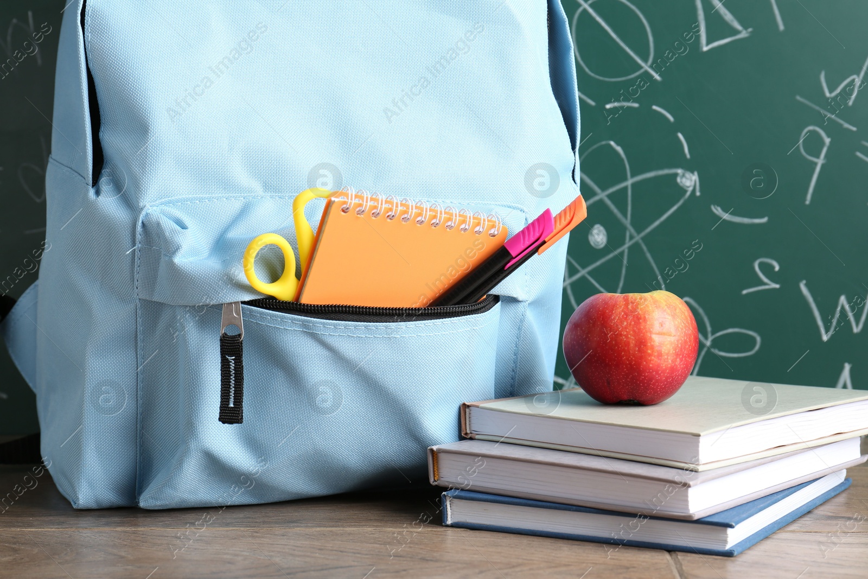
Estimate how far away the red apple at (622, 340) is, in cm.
113.2
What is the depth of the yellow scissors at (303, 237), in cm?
109.6
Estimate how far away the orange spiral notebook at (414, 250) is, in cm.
110.3
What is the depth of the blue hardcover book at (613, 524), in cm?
107.7
